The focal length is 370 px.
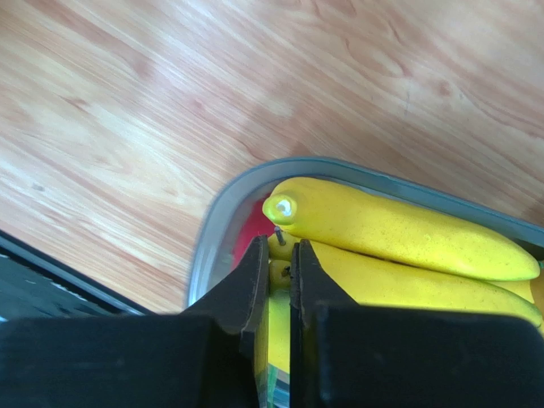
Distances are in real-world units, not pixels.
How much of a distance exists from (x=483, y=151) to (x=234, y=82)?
0.194 m

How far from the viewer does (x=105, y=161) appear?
13.43 inches

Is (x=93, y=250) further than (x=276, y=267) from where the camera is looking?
Yes

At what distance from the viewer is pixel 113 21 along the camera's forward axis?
0.903 feet

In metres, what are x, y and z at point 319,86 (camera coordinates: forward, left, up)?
(0.268, -0.035, 0.087)

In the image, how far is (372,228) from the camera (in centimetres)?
17.1

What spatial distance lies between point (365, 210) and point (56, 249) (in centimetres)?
38.2

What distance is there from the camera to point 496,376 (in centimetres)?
3.0

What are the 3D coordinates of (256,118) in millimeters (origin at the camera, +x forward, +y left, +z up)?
(290, 12, 68)

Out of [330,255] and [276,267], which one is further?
[330,255]

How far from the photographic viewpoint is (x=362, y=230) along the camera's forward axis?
0.170 meters

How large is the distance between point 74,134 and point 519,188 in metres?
0.378

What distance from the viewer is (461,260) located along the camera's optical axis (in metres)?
0.183

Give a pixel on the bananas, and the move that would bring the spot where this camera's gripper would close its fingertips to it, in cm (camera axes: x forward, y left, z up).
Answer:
(398, 229), offset (2.5, -5.9, 0.4)

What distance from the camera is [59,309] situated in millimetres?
466

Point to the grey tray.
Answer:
[219, 221]

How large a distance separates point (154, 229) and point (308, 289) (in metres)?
0.308

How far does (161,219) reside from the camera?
362 millimetres
